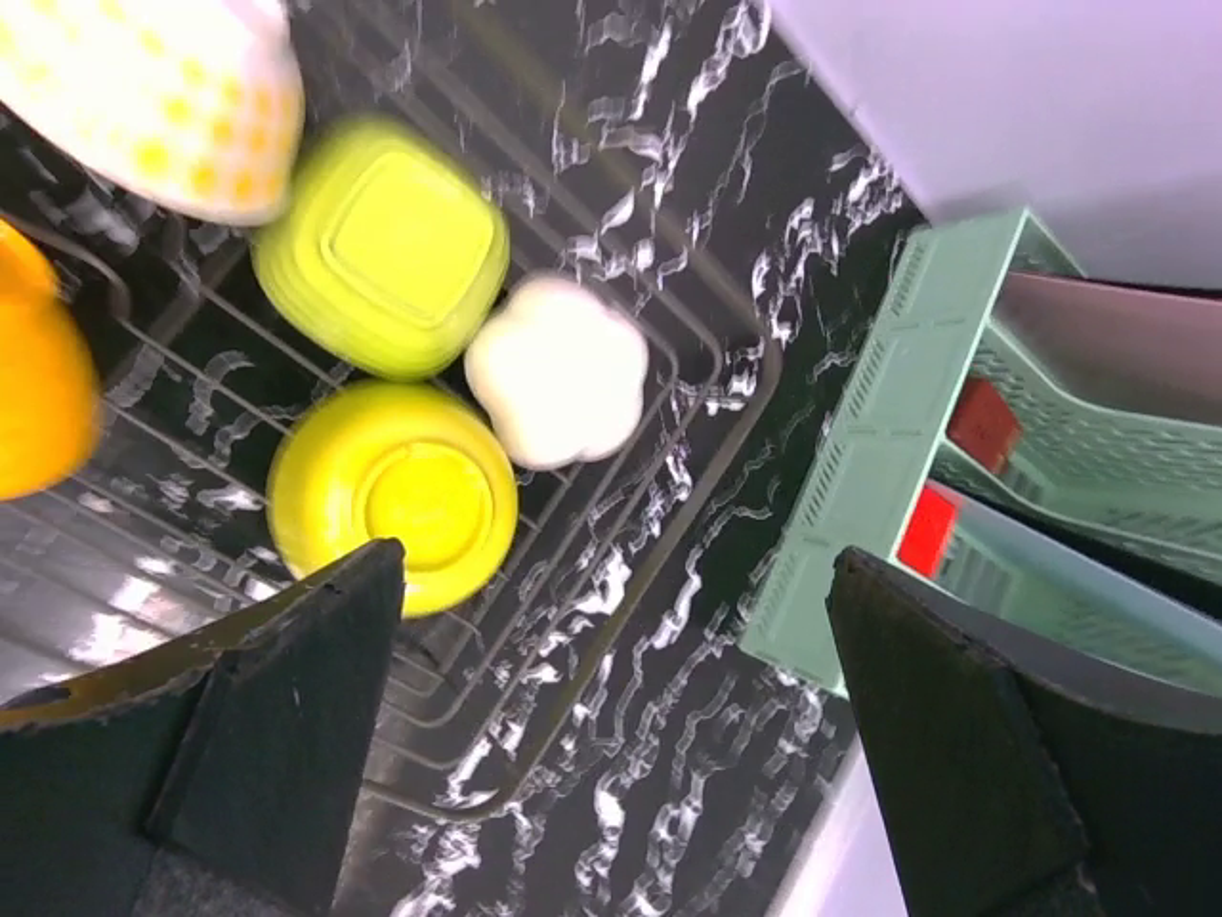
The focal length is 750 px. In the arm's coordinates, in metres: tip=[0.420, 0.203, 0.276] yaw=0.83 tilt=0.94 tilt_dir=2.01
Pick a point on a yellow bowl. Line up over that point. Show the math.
Yellow bowl: pixel (392, 459)
Where the gripper would land: (411, 504)
Error right in the picture ≈ -0.007 m
Error up in the picture ≈ 0.019 m
Picture right, in the arm's axes = (cos(yaw), sin(yaw)) = (cos(0.83), sin(0.83)) = (0.675, 0.738)
Picture up, in the arm's axes = (-sin(yaw), cos(yaw)) = (-0.738, 0.675)
Move = error right × picture right + error up × picture up = -0.007 × (0.675, 0.738) + 0.019 × (-0.738, 0.675) = (-0.019, 0.008) m
Goal = tip + move = (0.420, 0.203) + (-0.019, 0.008) = (0.401, 0.211) m
Distance to move = √((-0.019)² + 0.008²) = 0.021 m
Already lined up (within 0.02 m)? 0.021 ≥ 0.02, so no
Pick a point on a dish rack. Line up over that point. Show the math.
Dish rack: pixel (146, 545)
Where the gripper would land: (411, 504)
Error right in the picture ≈ -0.103 m
Error up in the picture ≈ -0.018 m
Picture right, in the arm's axes = (cos(yaw), sin(yaw)) = (cos(0.83), sin(0.83)) = (0.675, 0.738)
Picture up, in the arm's axes = (-sin(yaw), cos(yaw)) = (-0.738, 0.675)
Move = error right × picture right + error up × picture up = -0.103 × (0.675, 0.738) + (-0.018) × (-0.738, 0.675) = (-0.056, -0.088) m
Goal = tip + move = (0.420, 0.203) + (-0.056, -0.088) = (0.364, 0.115) m
Distance to move = √((-0.056)² + (-0.088)²) = 0.104 m
Already lined up (within 0.02 m)? 0.104 ≥ 0.02, so no
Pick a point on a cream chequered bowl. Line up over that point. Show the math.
Cream chequered bowl: pixel (172, 96)
Where the gripper would land: (411, 504)
Error right in the picture ≈ -0.081 m
Error up in the picture ≈ 0.137 m
Picture right, in the arm's axes = (cos(yaw), sin(yaw)) = (cos(0.83), sin(0.83)) = (0.675, 0.738)
Picture up, in the arm's axes = (-sin(yaw), cos(yaw)) = (-0.738, 0.675)
Move = error right × picture right + error up × picture up = -0.081 × (0.675, 0.738) + 0.137 × (-0.738, 0.675) = (-0.156, 0.033) m
Goal = tip + move = (0.420, 0.203) + (-0.156, 0.033) = (0.264, 0.236) m
Distance to move = √((-0.156)² + 0.033²) = 0.159 m
Already lined up (within 0.02 m)? 0.159 ≥ 0.02, so no
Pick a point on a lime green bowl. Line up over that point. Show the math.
Lime green bowl: pixel (384, 262)
Where the gripper would land: (411, 504)
Error right in the picture ≈ -0.010 m
Error up in the picture ≈ 0.100 m
Picture right, in the arm's axes = (cos(yaw), sin(yaw)) = (cos(0.83), sin(0.83)) = (0.675, 0.738)
Picture up, in the arm's axes = (-sin(yaw), cos(yaw)) = (-0.738, 0.675)
Move = error right × picture right + error up × picture up = -0.010 × (0.675, 0.738) + 0.100 × (-0.738, 0.675) = (-0.081, 0.060) m
Goal = tip + move = (0.420, 0.203) + (-0.081, 0.060) = (0.339, 0.263) m
Distance to move = √((-0.081)² + 0.060²) = 0.101 m
Already lined up (within 0.02 m)? 0.101 ≥ 0.02, so no
